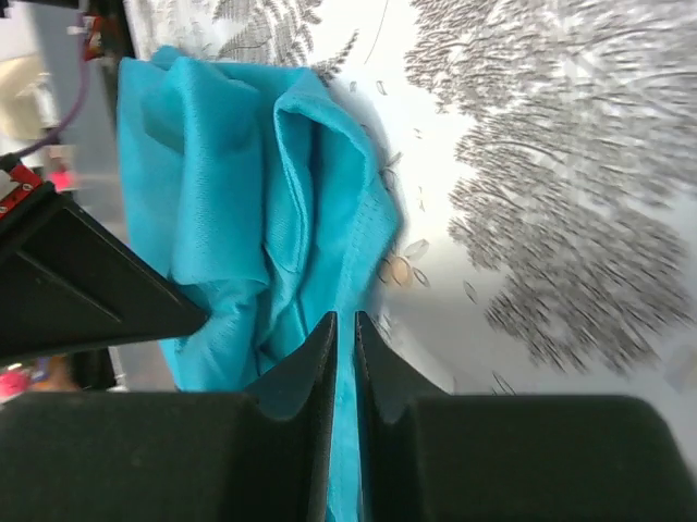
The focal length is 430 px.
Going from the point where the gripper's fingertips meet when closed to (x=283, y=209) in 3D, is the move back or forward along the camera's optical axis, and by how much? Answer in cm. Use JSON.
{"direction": "forward", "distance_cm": 2.4}

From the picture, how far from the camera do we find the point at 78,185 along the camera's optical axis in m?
0.672

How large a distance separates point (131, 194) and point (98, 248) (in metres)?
0.085

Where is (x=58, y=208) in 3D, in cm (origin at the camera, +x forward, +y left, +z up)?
(14.6, 10.0, 2.0)

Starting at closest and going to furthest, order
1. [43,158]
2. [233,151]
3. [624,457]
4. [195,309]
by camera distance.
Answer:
[624,457]
[233,151]
[195,309]
[43,158]

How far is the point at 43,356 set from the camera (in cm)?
15.6

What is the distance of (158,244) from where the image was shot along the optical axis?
0.220 m

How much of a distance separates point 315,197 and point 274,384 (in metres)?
0.096

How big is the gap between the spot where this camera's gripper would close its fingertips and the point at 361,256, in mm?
23

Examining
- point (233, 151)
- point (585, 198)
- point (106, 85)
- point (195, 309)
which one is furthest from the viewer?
point (106, 85)

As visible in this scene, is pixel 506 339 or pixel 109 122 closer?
pixel 506 339

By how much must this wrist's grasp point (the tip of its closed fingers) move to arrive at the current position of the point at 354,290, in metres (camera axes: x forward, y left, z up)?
(0.006, -0.003, 0.010)

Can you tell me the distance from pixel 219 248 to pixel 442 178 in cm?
9.0

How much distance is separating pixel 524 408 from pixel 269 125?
0.166 metres

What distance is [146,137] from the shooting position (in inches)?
8.73

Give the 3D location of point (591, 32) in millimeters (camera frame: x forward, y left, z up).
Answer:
(89, -51, 49)

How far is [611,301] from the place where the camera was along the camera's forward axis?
97 mm

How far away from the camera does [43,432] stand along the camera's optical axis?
3.2 cm

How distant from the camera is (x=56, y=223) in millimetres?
151

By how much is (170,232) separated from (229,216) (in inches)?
2.44

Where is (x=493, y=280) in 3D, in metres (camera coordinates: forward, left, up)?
(0.120, -0.041, -0.004)

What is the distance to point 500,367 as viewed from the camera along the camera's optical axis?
4.89 inches

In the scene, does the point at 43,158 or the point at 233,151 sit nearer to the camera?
the point at 233,151

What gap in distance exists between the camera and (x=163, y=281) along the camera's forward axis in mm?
181

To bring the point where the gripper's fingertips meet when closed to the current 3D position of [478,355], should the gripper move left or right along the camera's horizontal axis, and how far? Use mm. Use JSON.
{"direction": "right", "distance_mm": 41}
